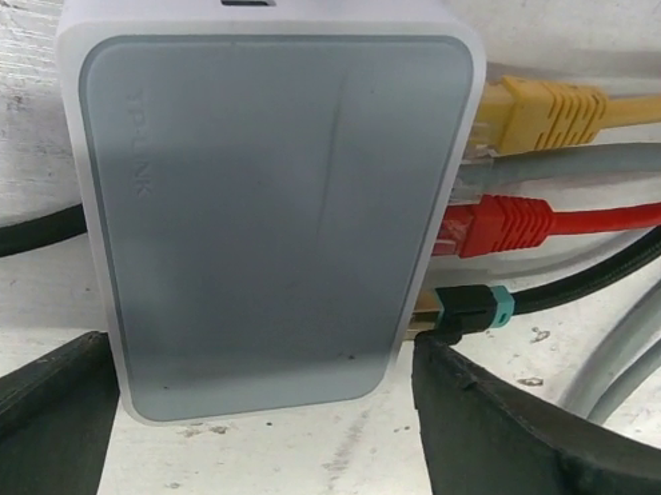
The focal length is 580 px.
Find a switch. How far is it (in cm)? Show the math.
Pixel: (266, 206)
Endpoints: (82, 198), (448, 198)
Size in pixels = 448 - 82 = 366 px
Actual size ≈ 6.8 cm
Depth = focal length × actual size / size in pixels = 580 × 6.8 / 366 = 10.8 cm
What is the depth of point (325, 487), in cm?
22.6
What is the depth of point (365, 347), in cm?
13.9
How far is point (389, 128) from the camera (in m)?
0.100
